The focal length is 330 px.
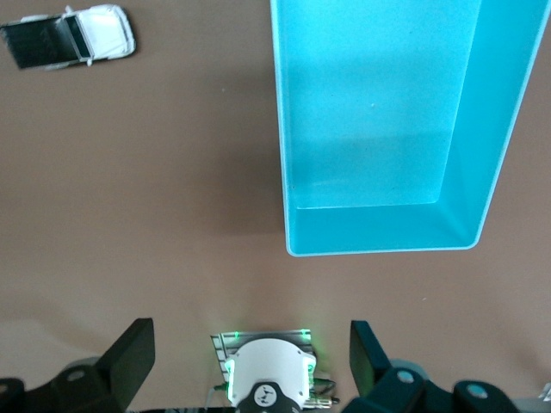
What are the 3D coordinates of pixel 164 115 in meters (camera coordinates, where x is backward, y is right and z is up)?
(-0.438, -0.150, 0.122)

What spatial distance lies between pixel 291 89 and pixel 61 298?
0.56 meters

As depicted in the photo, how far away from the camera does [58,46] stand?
362 mm

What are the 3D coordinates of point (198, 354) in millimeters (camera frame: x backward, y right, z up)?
(-697, -166, -310)

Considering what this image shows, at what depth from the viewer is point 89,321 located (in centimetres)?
64.8

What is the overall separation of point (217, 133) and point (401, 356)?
1.925ft

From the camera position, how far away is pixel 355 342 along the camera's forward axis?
0.456 feet

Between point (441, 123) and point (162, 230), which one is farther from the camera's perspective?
point (162, 230)

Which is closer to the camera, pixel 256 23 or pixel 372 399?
pixel 372 399

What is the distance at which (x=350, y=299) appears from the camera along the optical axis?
0.61 metres

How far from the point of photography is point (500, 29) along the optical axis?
339 millimetres

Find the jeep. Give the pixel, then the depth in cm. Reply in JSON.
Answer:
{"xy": [70, 36], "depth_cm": 36.1}

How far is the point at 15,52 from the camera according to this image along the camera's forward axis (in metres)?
0.36

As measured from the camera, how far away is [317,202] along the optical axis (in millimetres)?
502

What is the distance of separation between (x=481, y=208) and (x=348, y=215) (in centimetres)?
16.9

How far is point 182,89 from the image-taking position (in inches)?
16.58

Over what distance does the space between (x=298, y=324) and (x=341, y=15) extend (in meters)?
0.52
